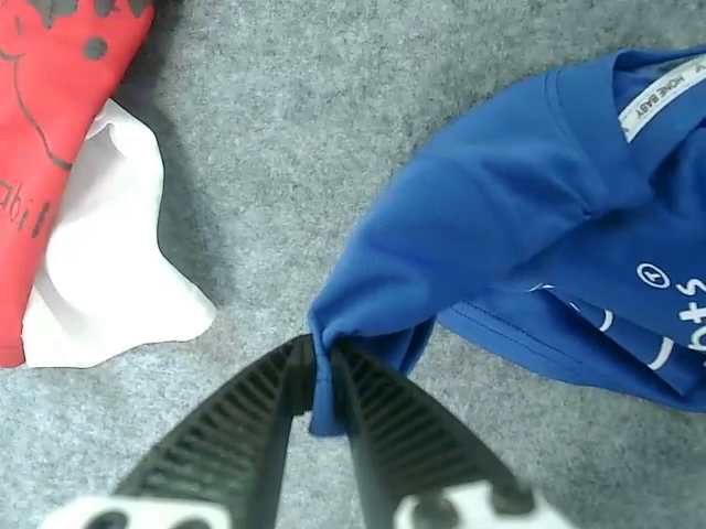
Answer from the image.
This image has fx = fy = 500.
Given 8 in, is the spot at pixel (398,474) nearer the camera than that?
yes
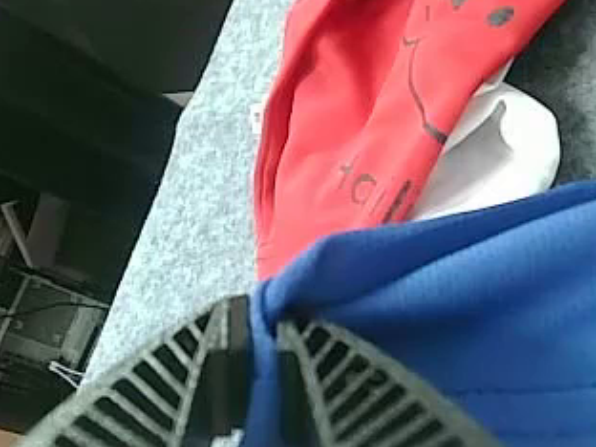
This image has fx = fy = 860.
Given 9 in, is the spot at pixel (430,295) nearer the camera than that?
yes
